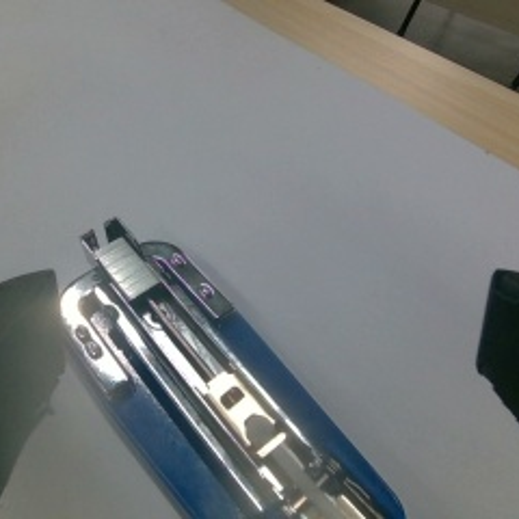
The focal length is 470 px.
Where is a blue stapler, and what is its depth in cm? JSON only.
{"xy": [247, 453], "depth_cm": 12.4}
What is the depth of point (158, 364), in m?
0.14
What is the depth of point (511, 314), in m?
0.09
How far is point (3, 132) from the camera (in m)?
0.25
